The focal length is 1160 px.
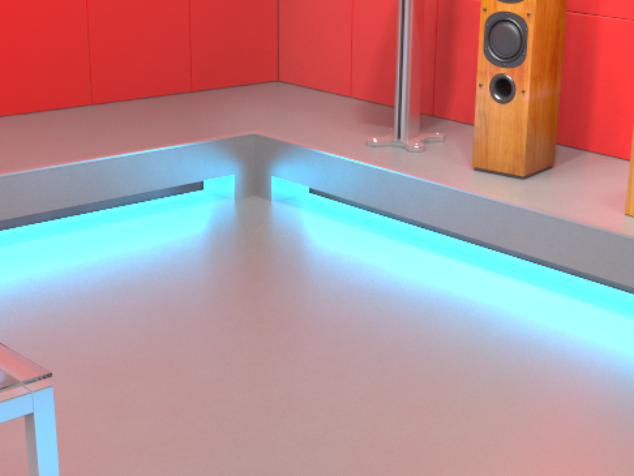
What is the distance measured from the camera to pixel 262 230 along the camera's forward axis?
4.12 m

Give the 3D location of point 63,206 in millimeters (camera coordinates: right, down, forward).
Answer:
(-849, -104, 3996)

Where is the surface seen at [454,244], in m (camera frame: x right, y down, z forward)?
(0.48, 0.02, 3.99)

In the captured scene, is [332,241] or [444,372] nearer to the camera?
[444,372]

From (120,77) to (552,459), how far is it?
3026 millimetres

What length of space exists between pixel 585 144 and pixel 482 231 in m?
0.82

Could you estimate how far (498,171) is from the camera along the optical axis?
12.8 ft

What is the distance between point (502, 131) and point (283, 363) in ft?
4.26

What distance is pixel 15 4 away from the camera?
15.0 feet

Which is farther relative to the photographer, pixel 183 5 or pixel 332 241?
pixel 183 5

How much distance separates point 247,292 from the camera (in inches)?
139

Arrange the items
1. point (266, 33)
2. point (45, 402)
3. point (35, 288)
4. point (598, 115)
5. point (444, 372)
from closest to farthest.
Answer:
point (45, 402), point (444, 372), point (35, 288), point (598, 115), point (266, 33)

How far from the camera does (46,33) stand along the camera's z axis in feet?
15.4

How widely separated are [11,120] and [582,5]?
2215 millimetres

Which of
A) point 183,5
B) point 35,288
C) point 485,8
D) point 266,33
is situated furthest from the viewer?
point 266,33

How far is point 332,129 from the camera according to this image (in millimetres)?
4554

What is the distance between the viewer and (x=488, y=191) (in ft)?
12.2

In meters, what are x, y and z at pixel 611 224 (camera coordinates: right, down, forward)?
(0.87, -0.04, 3.37)

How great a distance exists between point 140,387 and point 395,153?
1648mm

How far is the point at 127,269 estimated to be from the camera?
3714 mm

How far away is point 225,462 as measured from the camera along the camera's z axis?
8.25ft

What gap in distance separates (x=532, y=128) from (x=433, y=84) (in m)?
1.03
